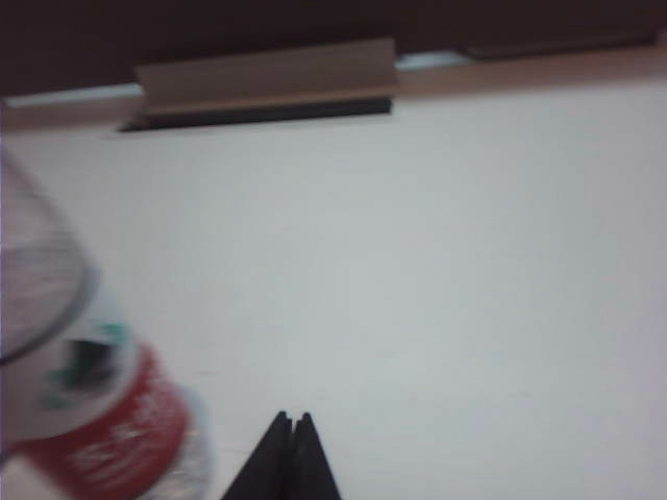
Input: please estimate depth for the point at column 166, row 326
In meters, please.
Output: 0.330
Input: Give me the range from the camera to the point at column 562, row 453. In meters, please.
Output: 0.221
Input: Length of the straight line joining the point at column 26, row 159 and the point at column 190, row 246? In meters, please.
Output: 0.374
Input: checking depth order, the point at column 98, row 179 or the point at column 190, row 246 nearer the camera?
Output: point at column 190, row 246
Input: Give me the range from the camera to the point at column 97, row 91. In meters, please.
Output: 0.776
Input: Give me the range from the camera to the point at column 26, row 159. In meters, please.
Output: 0.621
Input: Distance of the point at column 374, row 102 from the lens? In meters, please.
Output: 0.582
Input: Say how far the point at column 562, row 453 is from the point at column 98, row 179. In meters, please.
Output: 0.520
